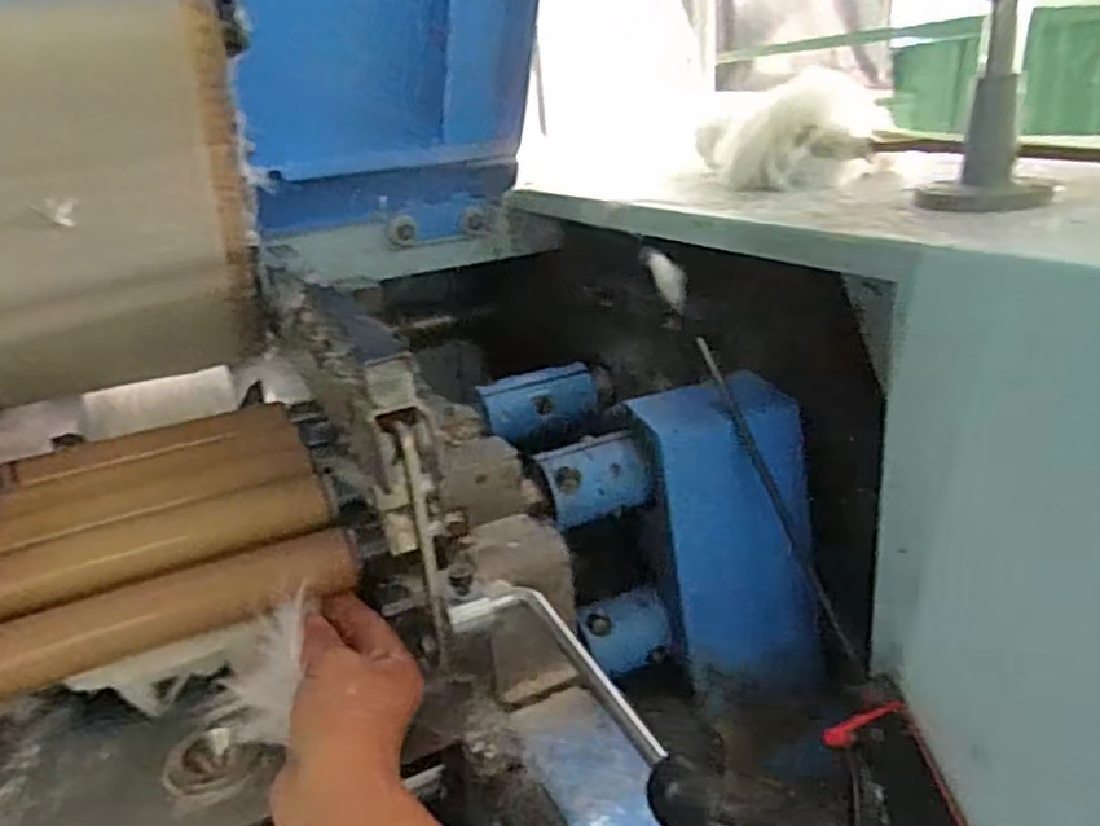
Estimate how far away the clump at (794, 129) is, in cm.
62.5
